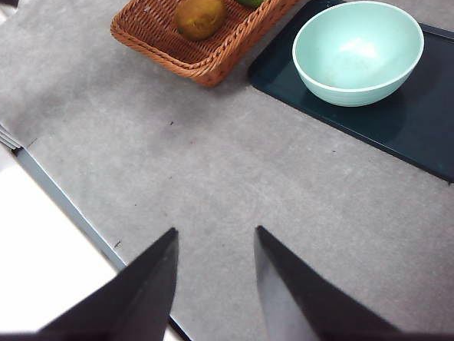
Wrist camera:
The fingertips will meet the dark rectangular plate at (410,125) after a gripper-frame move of 0.193 m right, 0.025 m down and 0.227 m forward.
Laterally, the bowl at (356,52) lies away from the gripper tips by 0.160 m right.
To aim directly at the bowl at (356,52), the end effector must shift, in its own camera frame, up.
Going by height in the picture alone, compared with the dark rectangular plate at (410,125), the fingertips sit lower.
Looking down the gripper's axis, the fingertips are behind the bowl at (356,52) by 0.305 m.
